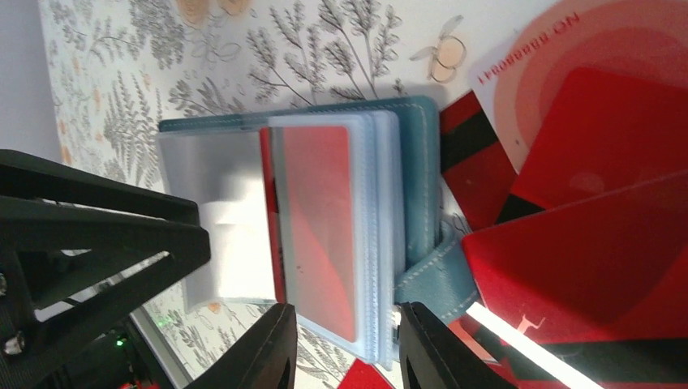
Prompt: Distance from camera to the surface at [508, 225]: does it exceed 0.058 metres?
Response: Yes

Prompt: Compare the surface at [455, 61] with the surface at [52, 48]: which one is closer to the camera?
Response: surface at [455, 61]

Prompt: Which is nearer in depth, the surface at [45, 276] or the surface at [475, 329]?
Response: surface at [475, 329]

